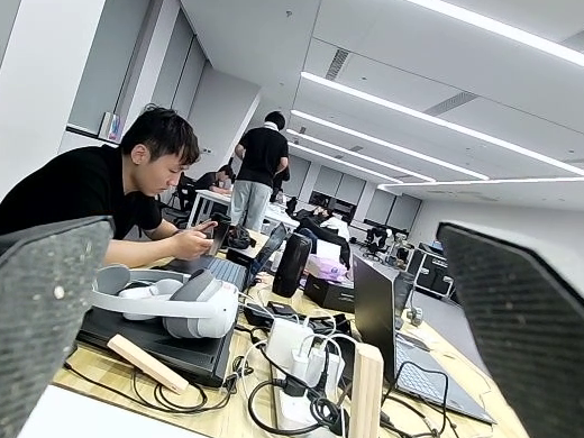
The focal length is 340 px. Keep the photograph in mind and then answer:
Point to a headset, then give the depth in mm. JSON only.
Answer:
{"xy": [171, 306], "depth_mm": 557}

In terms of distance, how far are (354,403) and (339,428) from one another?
0.29 m

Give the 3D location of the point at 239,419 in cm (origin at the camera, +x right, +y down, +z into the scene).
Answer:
(-7.6, 29.1, 49.1)

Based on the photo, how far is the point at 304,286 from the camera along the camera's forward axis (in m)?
1.28

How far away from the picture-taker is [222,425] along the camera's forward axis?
1.537 feet

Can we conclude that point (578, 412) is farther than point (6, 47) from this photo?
No

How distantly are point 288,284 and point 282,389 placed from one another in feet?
2.02

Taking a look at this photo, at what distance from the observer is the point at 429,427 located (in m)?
0.65

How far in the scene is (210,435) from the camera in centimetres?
44.2

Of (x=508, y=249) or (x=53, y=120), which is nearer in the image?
(x=508, y=249)

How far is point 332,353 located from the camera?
0.62 metres

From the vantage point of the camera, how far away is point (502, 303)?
67mm

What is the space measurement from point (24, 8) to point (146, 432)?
4.484 ft

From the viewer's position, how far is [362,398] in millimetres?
264

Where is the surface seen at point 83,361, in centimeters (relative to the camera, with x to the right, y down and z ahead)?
(-30.4, 20.8, 48.2)

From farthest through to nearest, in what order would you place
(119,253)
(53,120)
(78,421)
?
(53,120) > (119,253) > (78,421)

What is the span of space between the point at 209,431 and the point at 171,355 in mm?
138

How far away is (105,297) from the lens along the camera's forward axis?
54.8 cm
